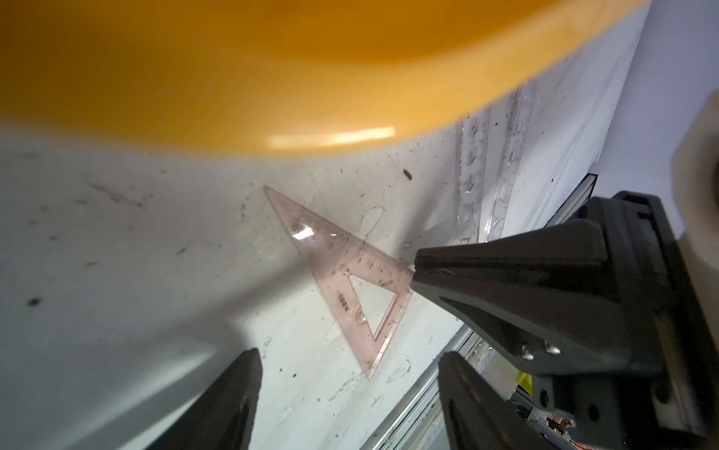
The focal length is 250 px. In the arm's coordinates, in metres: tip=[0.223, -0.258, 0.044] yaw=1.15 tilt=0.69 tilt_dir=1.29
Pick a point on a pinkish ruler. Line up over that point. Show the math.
Pinkish ruler: at (338, 255)
Going straight down, the gripper lands at: (312, 319)
Offset right in the picture ≈ 0.015 m
Offset up in the picture ≈ 0.026 m
Picture right, in the arm's axes = (cos(yaw), sin(yaw)) = (cos(1.15), sin(1.15)) = (0.408, 0.913)
Picture up, in the arm's axes = (-sin(yaw), cos(yaw)) = (-0.913, 0.408)
Move = offset right * picture right + offset up * picture up = 0.015 * (0.408, 0.913) + 0.026 * (-0.913, 0.408) = (-0.018, 0.024) m
Target = tip + move = (0.223, -0.258) + (-0.018, 0.024) = (0.205, -0.234) m
Length of the move = sqrt((-0.018)^2 + 0.024^2) = 0.030 m
Lined up before the move (within 0.02 m)? 0.030 >= 0.02, so no
